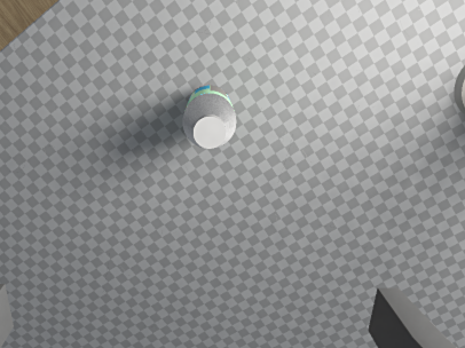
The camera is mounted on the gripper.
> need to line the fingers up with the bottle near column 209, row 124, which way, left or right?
Pretty sure it's right.
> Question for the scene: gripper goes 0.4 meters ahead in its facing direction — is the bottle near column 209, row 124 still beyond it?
no
